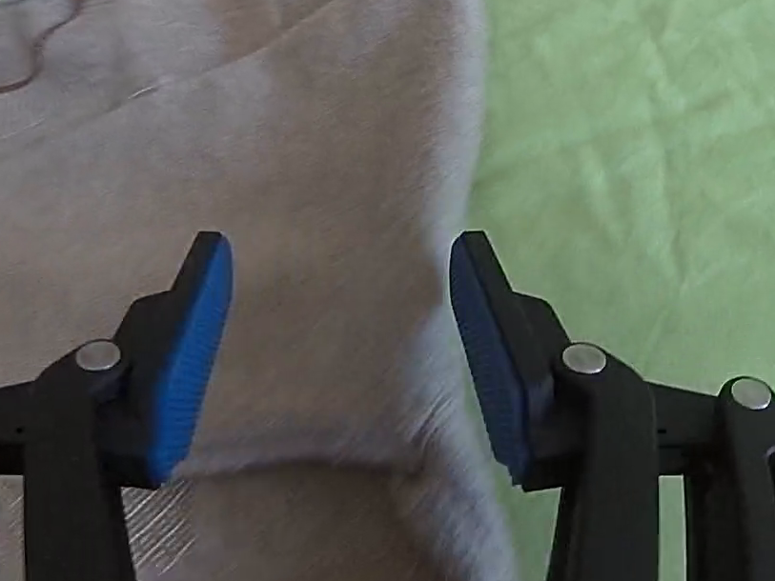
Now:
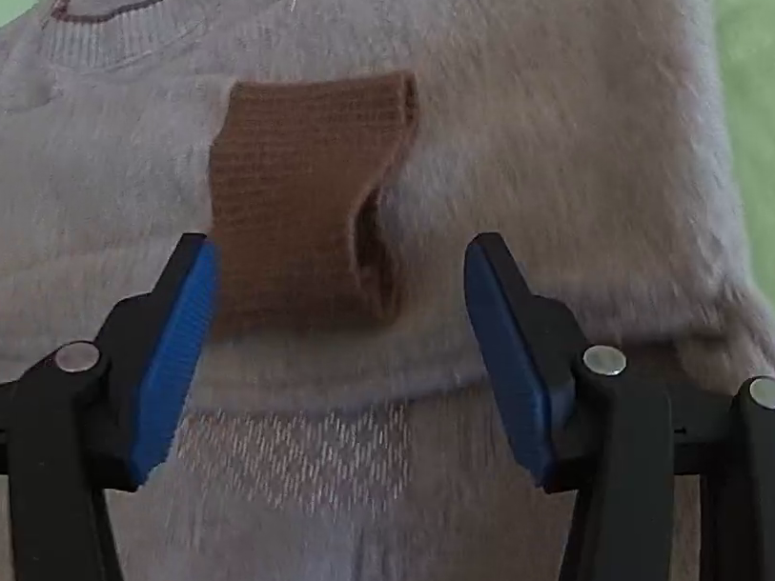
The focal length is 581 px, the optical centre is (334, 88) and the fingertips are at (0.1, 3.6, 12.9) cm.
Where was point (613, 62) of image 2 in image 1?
[375, 213]
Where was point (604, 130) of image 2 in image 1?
[357, 275]
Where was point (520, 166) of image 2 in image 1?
[285, 297]
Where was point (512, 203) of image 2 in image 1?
[273, 330]
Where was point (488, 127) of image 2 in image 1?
[267, 256]
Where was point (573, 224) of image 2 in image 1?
[314, 358]
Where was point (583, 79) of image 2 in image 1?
[350, 224]
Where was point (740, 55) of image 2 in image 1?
[502, 213]
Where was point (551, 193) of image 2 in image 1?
[304, 327]
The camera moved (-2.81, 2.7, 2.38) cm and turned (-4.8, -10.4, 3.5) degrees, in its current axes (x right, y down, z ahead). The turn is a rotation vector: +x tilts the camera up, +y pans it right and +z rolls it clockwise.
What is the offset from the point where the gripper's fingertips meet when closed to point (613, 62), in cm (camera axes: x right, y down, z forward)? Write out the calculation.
In image 1: (375, 213)
Lens distortion: too large to triangulate
Depth: about 12.8 cm
Right of the camera: about 6.7 cm
Down from the camera: about -0.6 cm
From the fingertips = (right, down, depth) - fingertips = (6.7, -0.6, 12.8) - (0.1, 3.6, 12.9) = (6.6, -4.2, -0.1) cm
Between the fingers? no
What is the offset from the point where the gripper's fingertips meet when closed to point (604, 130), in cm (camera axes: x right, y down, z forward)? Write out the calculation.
In image 1: (357, 275)
Lens distortion: too large to triangulate
Depth: about 12.1 cm
Right of the camera: about 6.1 cm
Down from the camera: about 0.9 cm
From the fingertips = (right, down, depth) - fingertips = (6.1, 0.9, 12.1) - (0.1, 3.6, 12.9) = (6.0, -2.7, -0.8) cm
Between the fingers? no
